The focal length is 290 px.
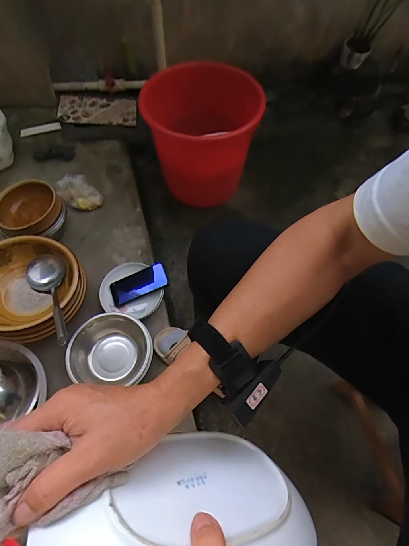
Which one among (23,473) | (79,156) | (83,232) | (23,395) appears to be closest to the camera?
(23,473)

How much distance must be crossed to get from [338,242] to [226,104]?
803mm

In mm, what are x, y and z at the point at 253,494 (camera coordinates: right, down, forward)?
(45, 206, 273)

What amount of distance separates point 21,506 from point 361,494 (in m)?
0.77

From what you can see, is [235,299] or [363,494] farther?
[363,494]

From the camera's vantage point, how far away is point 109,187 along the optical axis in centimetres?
103.9

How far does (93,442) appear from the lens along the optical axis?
22.1cm

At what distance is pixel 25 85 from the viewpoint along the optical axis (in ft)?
3.70

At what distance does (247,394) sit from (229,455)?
0.258 feet

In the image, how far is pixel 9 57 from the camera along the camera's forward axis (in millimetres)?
1073

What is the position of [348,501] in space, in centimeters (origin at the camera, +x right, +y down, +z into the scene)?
(33.6, 53.3, 68.6)

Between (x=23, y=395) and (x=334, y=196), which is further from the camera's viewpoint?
(x=334, y=196)

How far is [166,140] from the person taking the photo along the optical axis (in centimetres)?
83.4

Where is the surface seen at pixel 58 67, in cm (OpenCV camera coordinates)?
(-61.0, -85.5, 122.4)

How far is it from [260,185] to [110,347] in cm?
81.3

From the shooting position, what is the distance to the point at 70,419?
231 mm

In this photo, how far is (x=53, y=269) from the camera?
2.502ft

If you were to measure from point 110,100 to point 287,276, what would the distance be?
51.07 inches

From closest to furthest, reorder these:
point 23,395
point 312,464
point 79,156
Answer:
point 23,395 → point 312,464 → point 79,156

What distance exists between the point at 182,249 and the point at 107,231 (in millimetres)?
255

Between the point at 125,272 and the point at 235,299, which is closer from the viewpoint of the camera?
the point at 235,299

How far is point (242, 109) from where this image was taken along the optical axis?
90.7 centimetres

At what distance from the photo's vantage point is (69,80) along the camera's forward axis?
1263 millimetres
